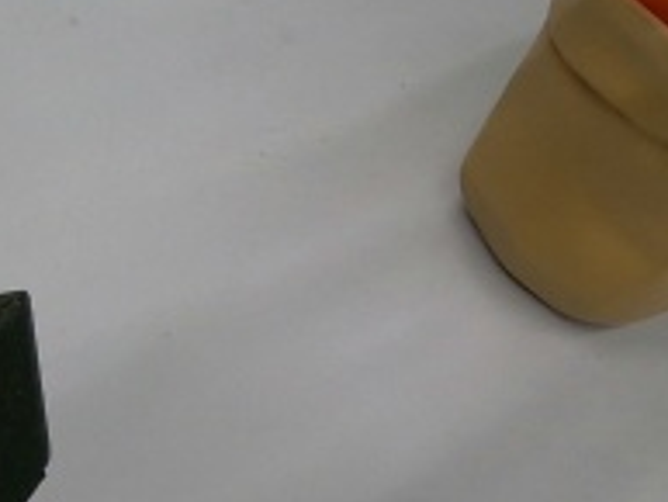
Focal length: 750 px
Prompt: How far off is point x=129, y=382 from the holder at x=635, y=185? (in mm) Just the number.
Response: 118

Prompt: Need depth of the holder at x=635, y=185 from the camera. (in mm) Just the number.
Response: 156

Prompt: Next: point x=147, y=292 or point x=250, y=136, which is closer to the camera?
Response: point x=147, y=292

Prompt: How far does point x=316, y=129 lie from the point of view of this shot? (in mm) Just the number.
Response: 220

